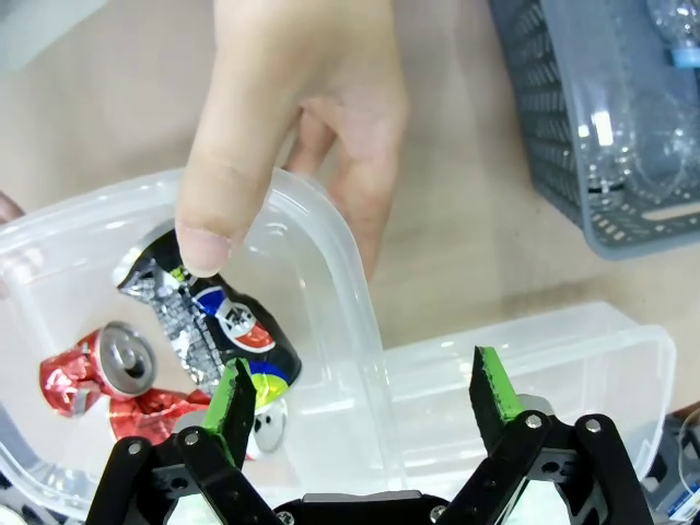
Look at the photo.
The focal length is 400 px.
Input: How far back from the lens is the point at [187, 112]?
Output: 30.1cm
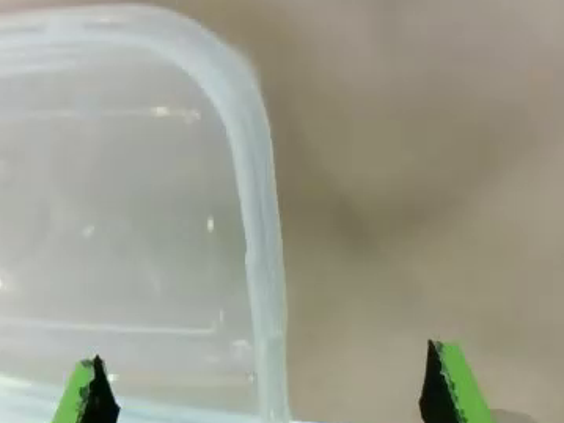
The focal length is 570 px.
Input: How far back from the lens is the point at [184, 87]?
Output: 22.7cm
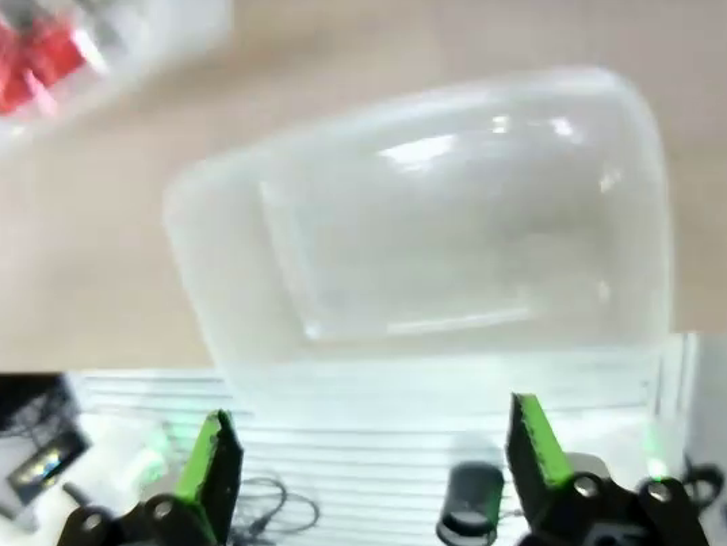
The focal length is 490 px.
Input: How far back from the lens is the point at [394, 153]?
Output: 37.4cm
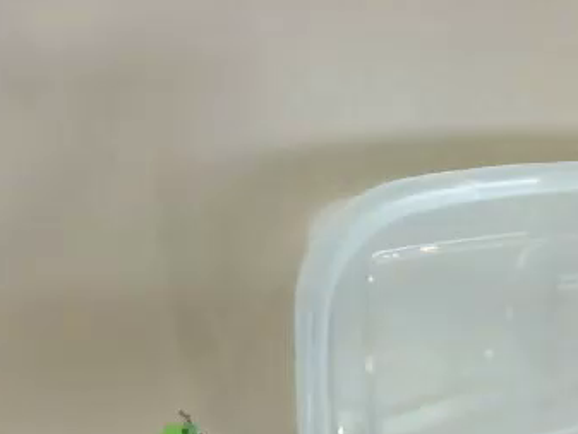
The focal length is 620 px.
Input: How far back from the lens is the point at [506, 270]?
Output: 28.7cm
